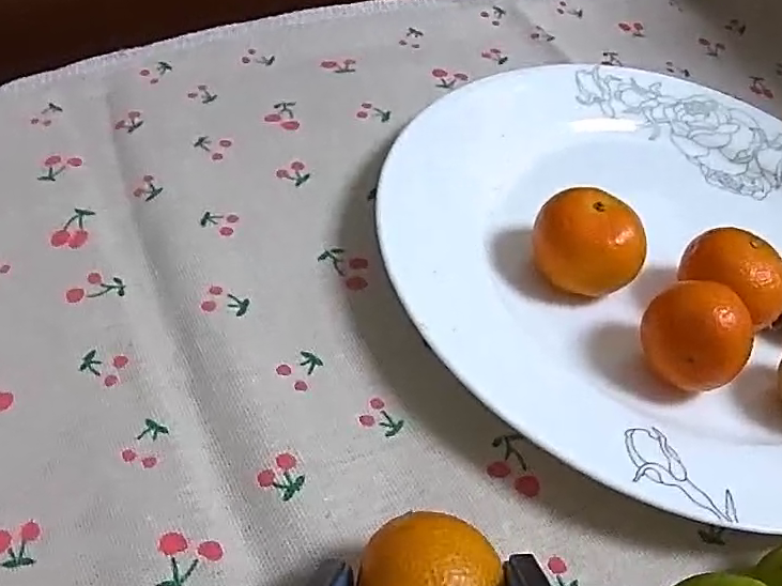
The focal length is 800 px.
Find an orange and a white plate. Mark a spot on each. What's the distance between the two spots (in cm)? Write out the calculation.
Orange: pixel (589, 236), depth ≈ 21.5 cm
White plate: pixel (696, 159), depth ≈ 28.3 cm
Difference in the image plane ≈ 7.2 cm
Depth difference = 28.3 - 21.5 = 6.8 cm
Distance = sqrt(difference in the image plane^2 + depth difference^2) = sqrt(7.2^2 + 6.8^2) = 9.9 cm
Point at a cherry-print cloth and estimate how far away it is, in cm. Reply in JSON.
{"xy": [72, 343], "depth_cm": 20.2}
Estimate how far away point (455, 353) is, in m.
0.20
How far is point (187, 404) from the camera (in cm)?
19.5
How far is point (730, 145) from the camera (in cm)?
28.7
